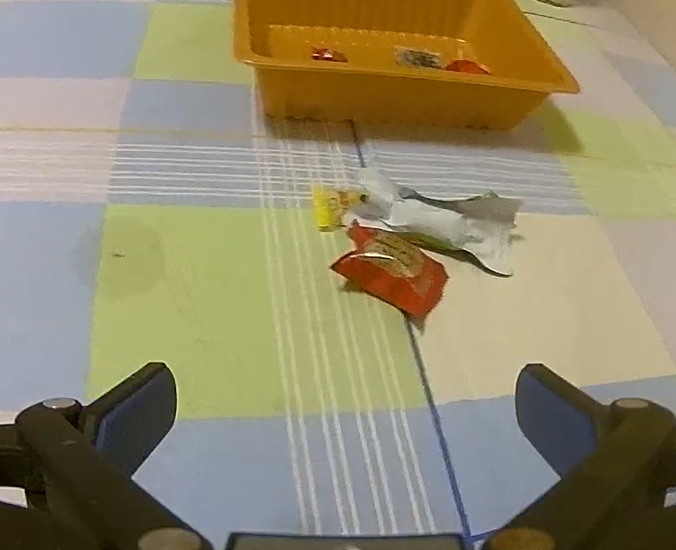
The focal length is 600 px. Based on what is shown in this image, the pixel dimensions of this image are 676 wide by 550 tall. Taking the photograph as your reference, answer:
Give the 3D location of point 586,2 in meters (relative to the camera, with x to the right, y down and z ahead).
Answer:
(0.356, -0.381, 0.744)

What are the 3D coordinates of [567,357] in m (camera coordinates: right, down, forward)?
(0.136, 0.051, 0.340)

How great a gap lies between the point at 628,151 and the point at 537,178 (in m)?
0.129

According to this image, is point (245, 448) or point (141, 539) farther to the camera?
point (245, 448)

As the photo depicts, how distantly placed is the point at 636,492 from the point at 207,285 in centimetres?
28.4

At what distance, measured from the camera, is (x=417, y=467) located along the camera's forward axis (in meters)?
0.284

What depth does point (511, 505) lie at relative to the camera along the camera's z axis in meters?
0.275

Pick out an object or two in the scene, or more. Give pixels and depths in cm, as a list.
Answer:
- red snack packet (393,273): 33.4 cm
- crumpled silver wrapper (448,219): 36.9 cm
- small yellow candy (329,207): 38.2 cm
- orange tray (513,33): 51.0 cm

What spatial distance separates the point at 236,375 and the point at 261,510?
0.237ft

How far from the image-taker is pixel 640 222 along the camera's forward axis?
1.434 ft

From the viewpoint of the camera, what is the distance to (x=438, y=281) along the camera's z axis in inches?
13.90

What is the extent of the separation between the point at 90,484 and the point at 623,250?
419 mm

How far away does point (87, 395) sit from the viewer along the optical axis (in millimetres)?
274

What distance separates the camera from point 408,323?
342 mm

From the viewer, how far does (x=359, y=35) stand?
0.554 m

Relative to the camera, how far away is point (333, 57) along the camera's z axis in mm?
487

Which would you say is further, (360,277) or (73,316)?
(360,277)

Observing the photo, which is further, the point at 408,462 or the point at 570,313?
the point at 570,313
